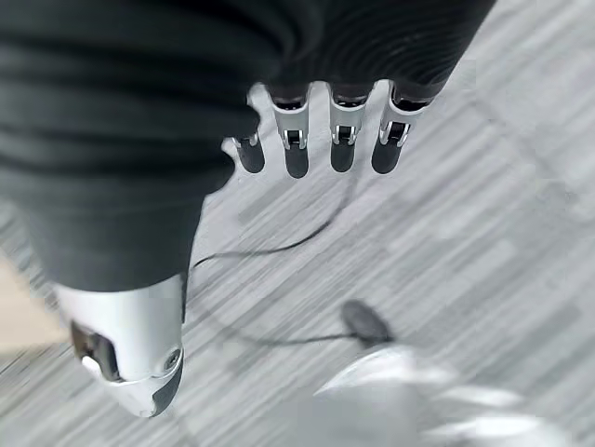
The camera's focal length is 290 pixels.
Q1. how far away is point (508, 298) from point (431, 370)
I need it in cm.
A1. Roughly 20.3 cm.

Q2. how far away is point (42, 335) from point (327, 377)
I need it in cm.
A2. Roughly 60.5 cm.

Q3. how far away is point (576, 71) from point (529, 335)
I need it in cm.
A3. Roughly 55.9 cm.

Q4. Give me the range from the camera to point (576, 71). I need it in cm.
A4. 60.3 cm, roughly.

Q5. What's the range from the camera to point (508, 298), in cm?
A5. About 57.0 cm from the camera.

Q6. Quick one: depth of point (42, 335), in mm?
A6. Close to 625 mm.

